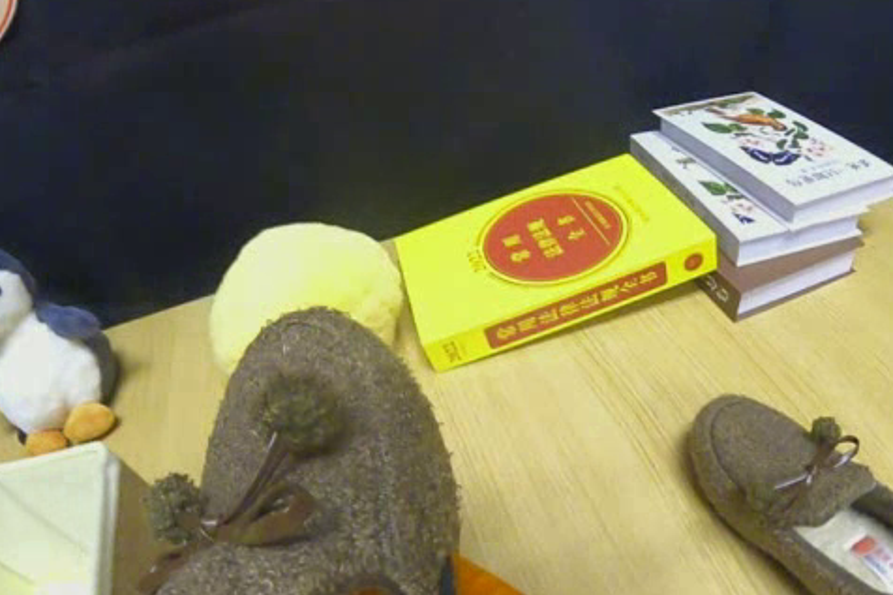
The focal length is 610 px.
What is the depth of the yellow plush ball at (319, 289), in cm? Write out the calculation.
Real size ≈ 15.7 cm
Endpoints: (211, 304), (403, 279)
Size in the image = sqrt((403 - 211)^2 + (304 - 279)^2) = 194 px
Distance from the camera = focal length * real size / size in the image = 610 * 15.7 / 194 = 49.4 cm
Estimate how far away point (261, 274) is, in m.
0.47
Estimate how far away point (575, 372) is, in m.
0.48
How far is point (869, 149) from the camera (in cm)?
77.6
